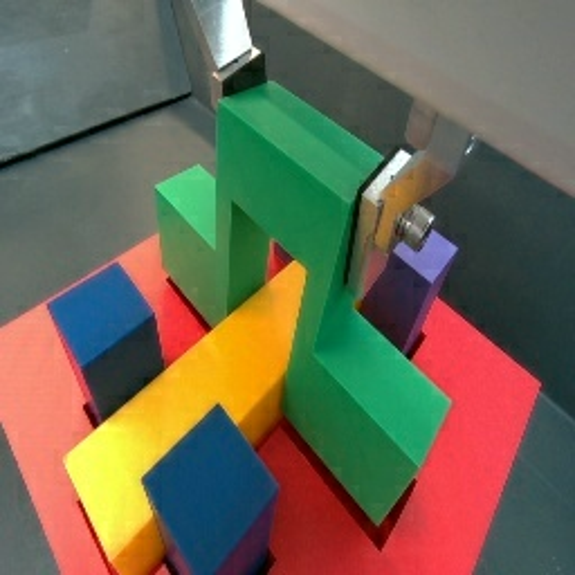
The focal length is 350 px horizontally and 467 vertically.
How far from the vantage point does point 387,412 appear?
127mm

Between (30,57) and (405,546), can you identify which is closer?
(405,546)

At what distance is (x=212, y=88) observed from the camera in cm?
12.9

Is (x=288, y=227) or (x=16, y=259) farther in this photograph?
(x=16, y=259)

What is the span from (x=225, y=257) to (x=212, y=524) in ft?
0.277

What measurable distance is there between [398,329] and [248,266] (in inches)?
3.36

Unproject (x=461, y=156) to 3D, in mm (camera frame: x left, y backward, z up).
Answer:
(-45, -86, 24)

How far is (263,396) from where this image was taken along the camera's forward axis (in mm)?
154

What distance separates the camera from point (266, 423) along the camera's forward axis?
16.9 centimetres

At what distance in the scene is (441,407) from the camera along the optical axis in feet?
0.434

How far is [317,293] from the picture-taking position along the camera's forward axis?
4.84 inches

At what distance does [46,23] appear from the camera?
376 mm

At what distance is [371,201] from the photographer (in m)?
0.098

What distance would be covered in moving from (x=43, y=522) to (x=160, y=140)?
33.2 centimetres

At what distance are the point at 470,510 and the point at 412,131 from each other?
14.1 cm

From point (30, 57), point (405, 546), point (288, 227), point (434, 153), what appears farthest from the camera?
point (30, 57)

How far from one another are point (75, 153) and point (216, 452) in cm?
36.2

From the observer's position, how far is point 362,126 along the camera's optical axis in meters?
0.328

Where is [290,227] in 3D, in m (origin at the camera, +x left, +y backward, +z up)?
(-0.003, -0.120, 0.015)

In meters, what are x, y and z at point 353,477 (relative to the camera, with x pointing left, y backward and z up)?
(-0.030, -0.147, -0.060)

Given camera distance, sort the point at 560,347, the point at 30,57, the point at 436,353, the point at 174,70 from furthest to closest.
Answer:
the point at 174,70
the point at 30,57
the point at 560,347
the point at 436,353

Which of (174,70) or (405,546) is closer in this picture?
(405,546)

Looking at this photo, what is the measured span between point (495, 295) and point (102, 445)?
0.285m
